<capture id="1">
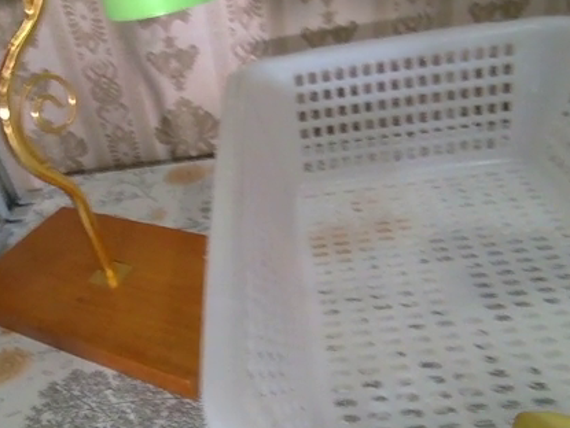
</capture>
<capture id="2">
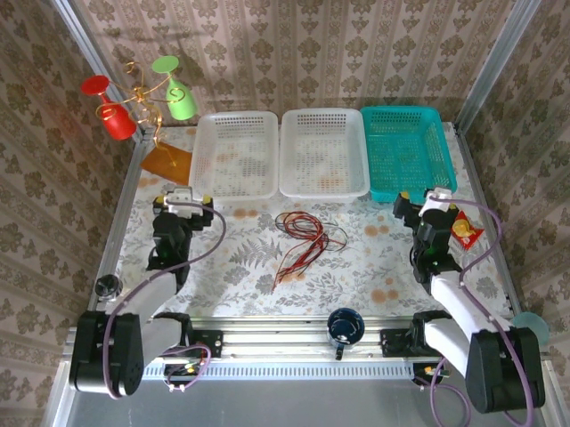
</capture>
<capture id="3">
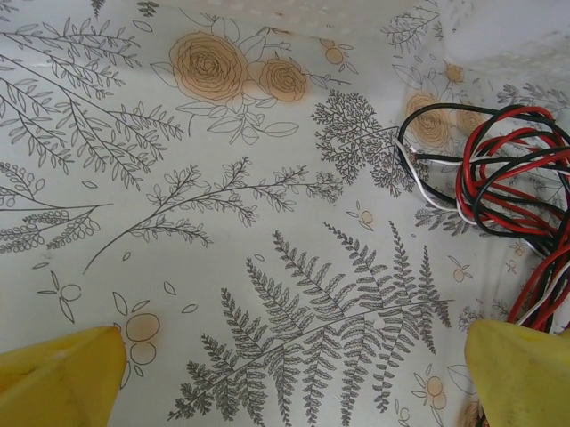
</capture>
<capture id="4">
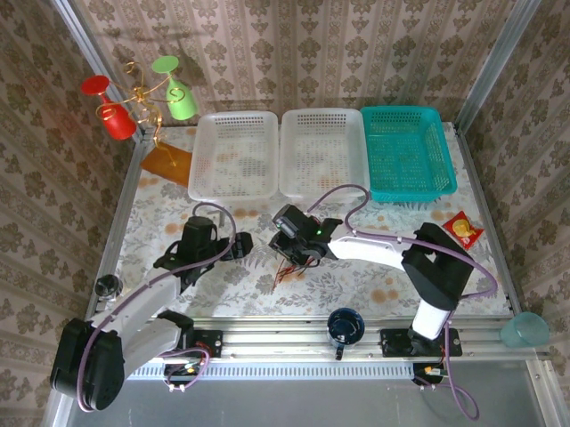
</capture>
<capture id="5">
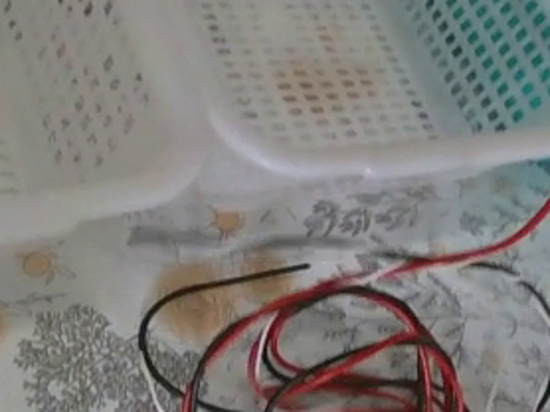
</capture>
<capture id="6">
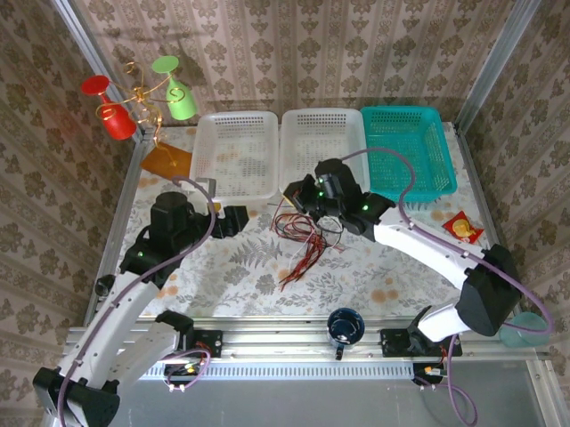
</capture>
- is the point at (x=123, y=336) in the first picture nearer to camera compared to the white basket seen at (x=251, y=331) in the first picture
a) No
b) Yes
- a) No
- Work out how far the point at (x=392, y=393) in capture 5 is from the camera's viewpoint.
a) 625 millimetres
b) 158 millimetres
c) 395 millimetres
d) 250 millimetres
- c) 395 millimetres
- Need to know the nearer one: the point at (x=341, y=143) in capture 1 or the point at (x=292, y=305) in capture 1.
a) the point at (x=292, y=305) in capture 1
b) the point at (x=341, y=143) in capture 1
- a) the point at (x=292, y=305) in capture 1
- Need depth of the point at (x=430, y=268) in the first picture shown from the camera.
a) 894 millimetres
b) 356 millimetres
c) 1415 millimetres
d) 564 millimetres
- b) 356 millimetres
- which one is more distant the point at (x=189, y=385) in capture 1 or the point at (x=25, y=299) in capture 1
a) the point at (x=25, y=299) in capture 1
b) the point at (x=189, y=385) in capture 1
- a) the point at (x=25, y=299) in capture 1
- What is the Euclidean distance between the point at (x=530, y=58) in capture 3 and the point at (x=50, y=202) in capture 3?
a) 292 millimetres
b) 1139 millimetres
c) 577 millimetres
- a) 292 millimetres
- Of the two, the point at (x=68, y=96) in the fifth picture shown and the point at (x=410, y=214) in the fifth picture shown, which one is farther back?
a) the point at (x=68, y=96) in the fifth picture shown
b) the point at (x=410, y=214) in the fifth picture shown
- b) the point at (x=410, y=214) in the fifth picture shown
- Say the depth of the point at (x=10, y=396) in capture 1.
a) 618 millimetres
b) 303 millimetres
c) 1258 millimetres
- b) 303 millimetres
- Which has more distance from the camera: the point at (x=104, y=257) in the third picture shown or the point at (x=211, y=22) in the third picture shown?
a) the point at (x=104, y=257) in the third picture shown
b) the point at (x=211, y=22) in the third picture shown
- b) the point at (x=211, y=22) in the third picture shown
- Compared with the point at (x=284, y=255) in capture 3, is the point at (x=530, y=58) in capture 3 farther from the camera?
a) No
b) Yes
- b) Yes
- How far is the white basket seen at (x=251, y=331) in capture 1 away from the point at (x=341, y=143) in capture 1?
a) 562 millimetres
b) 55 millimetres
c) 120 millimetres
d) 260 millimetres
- d) 260 millimetres
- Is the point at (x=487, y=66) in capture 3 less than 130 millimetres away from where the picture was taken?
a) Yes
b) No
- b) No
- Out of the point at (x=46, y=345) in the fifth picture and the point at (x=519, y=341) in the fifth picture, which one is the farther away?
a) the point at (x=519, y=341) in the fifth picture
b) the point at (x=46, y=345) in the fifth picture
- a) the point at (x=519, y=341) in the fifth picture
